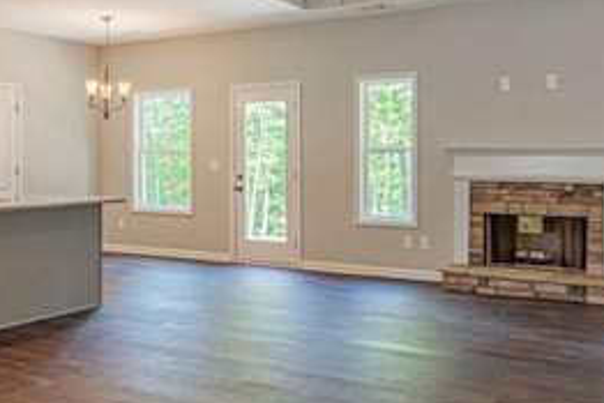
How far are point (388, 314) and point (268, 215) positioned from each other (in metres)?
3.03

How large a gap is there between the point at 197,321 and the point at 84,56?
528 cm

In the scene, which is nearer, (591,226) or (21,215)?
(21,215)

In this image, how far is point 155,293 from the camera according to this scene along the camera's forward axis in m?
6.90

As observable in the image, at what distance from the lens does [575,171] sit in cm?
706

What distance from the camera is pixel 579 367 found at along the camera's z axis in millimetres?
4670

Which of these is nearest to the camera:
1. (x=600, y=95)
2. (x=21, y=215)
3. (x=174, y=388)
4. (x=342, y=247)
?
(x=174, y=388)

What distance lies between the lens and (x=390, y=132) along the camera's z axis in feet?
26.6

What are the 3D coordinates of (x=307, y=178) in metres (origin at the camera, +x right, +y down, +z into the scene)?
(0.04, -0.26, 8.56)

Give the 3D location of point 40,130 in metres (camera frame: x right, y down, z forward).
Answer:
(-3.17, -0.87, 9.13)

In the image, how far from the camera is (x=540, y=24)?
7300 mm

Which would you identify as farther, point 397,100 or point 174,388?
point 397,100

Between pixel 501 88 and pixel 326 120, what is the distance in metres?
1.87

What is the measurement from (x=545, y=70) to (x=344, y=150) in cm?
214

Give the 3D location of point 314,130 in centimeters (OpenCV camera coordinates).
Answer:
(12, -78, 849)

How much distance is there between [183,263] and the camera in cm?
896

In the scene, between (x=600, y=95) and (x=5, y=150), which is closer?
(x=600, y=95)

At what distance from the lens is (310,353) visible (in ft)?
16.0

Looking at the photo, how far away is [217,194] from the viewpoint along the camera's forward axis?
9.18m

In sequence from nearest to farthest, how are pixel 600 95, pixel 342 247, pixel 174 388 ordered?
pixel 174 388
pixel 600 95
pixel 342 247

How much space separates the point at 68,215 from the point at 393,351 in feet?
8.92

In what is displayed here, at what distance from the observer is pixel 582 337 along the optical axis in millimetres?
5452

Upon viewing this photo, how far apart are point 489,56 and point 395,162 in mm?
1388
